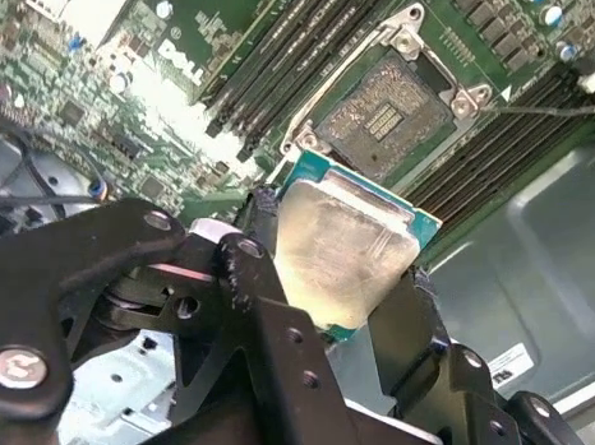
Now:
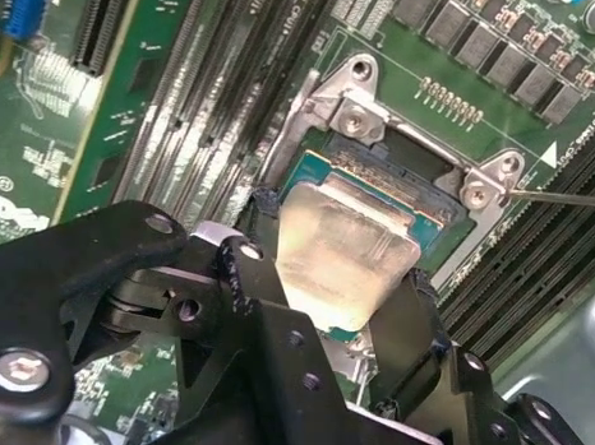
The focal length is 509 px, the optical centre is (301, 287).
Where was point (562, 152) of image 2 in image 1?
[513, 92]
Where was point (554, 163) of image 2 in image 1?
[508, 99]
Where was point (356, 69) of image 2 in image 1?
[411, 13]
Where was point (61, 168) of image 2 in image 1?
[217, 32]
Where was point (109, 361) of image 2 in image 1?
[195, 181]
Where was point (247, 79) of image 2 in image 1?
[349, 3]
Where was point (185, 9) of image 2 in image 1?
out of view
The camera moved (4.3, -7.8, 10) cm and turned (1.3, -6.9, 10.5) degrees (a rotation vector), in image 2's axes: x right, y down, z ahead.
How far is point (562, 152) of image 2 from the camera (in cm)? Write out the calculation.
In image 1: (513, 92)
Lens distortion: small
Corrected for the turn = (513, 92) rotated by (-1.3, 6.9, -10.5) degrees = (545, 52)
Shift in y = 52 - 152 = -100 px
Pixels from centre = 52 - 287 = -235 px
Depth = (focal length * move down - pixels from centre * move ahead) / shift = (509 * (-7.8) - (-235) * 10) / (-100) = (-3970.2 - (-2350)) / (-100) = -1620.2 / (-100) = 16.2 cm
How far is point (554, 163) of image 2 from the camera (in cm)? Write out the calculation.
In image 1: (508, 99)
Lens distortion: small
Corrected for the turn = (508, 99) rotated by (-1.3, 6.9, -10.5) degrees = (541, 60)
Shift in y = 60 - 163 = -103 px
Pixels from centre = 60 - 287 = -227 px
Depth = (focal length * move down - pixels from centre * move ahead) / shift = (509 * (-7.8) - (-227) * 10) / (-103) = (-3970.2 - (-2270)) / (-103) = -1700.2 / (-103) = 16.5 cm
